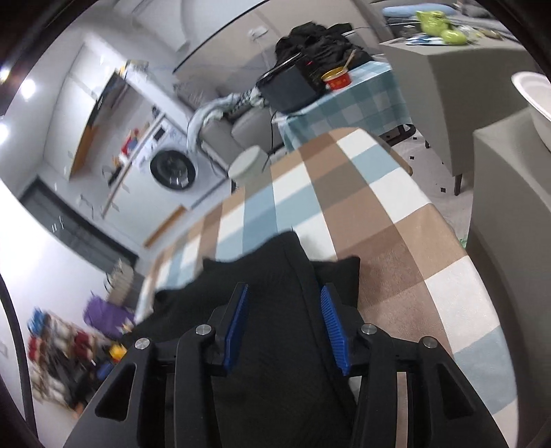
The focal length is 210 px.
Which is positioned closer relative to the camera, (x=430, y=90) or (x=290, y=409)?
(x=290, y=409)

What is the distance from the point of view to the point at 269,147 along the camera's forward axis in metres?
1.64

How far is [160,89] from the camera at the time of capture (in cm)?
138.8

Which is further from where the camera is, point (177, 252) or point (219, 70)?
point (219, 70)

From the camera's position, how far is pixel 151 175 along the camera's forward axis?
6.862 feet

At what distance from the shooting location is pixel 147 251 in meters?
3.07

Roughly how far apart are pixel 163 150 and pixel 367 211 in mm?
2155

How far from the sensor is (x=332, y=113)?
2.509ft

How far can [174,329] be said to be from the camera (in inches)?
11.31

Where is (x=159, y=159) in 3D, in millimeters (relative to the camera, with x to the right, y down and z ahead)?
(-1313, -837, 1849)

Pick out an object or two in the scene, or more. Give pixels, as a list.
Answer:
- grey cabinet [481,86]

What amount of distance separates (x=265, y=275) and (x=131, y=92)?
3.42m

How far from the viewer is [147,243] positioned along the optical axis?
3033 millimetres

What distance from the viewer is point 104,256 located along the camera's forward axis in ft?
8.09

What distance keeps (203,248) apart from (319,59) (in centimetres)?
111.9

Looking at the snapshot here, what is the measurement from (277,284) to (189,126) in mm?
1798

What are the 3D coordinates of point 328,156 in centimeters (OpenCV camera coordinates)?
(7.0, -12.9, 31.4)

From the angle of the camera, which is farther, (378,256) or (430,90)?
(430,90)
